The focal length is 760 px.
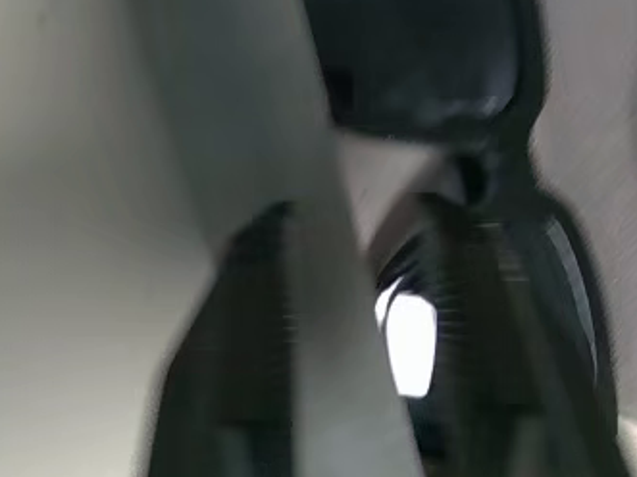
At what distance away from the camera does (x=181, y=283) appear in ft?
0.499

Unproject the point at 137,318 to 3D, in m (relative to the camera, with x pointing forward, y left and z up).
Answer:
(0.148, 0.035, -0.015)

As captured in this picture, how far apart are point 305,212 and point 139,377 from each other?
1.92 inches

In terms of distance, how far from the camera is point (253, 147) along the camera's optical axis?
0.130 m

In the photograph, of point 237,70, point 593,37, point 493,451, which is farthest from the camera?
point 593,37

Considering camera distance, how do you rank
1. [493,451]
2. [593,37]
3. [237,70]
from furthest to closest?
1. [593,37]
2. [237,70]
3. [493,451]

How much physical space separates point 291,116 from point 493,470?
0.229 feet

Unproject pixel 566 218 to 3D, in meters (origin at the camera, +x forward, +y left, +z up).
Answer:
(0.157, -0.051, 0.004)

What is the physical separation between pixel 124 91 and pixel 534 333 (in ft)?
0.296

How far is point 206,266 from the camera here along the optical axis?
15.4 cm

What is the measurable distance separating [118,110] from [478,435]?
0.094 metres

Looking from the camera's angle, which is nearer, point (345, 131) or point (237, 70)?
point (237, 70)

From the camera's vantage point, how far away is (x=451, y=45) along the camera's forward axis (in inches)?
5.87

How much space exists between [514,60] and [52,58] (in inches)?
3.57

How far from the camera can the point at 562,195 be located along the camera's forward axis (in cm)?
15.7

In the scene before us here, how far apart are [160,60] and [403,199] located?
0.057 m

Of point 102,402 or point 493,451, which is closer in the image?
point 493,451

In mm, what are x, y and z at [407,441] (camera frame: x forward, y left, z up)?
(139, -16, -36)

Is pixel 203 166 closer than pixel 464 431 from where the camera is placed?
No

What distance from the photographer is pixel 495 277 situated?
0.104m

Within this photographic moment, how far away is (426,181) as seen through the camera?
16.2cm

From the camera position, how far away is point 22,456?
0.454 feet

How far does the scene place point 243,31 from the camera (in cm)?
12.7
